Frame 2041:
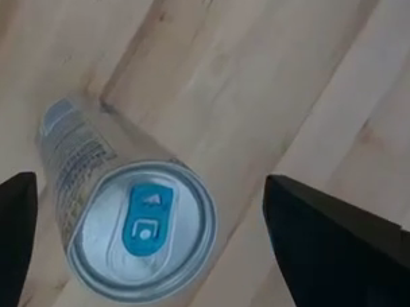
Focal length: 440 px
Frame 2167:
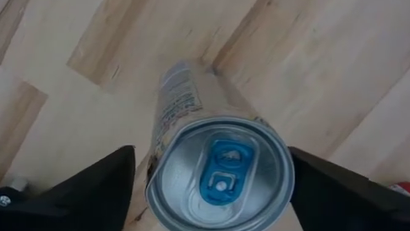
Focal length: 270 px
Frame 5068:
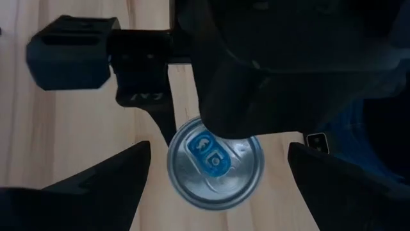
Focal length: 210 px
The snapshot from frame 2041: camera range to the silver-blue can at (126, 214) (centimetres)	14
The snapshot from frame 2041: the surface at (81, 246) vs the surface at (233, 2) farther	surface at (233, 2)
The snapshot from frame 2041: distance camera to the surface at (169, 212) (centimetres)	15
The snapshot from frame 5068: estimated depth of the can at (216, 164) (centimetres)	11
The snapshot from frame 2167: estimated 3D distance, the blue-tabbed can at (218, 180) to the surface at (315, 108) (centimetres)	17
